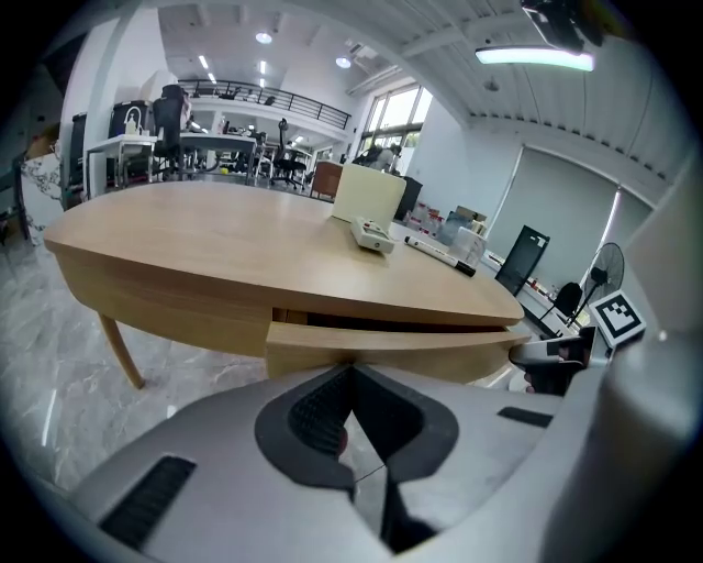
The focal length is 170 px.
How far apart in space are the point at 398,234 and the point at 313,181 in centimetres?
186.3

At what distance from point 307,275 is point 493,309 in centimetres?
22.0

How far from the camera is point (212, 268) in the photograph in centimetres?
8.3

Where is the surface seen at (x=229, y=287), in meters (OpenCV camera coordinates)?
(-0.067, 0.003, 0.082)

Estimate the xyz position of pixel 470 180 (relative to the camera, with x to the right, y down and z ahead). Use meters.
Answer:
(2.220, -1.872, 2.393)

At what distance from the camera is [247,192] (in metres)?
0.33

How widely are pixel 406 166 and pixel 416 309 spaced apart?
5065 mm

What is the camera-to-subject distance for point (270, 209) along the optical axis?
0.24 metres

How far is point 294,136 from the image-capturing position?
5.26m

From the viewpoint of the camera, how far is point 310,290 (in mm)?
95

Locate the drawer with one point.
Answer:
(385, 350)

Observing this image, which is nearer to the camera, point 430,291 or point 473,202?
point 430,291

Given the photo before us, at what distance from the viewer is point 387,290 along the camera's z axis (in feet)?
0.41

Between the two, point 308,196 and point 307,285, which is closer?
point 307,285

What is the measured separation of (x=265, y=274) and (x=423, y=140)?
476.8 centimetres

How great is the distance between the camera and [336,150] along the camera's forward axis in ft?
17.13

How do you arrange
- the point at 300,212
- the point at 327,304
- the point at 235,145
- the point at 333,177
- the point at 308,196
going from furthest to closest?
the point at 308,196
the point at 333,177
the point at 235,145
the point at 300,212
the point at 327,304

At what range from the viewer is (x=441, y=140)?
105.10 inches
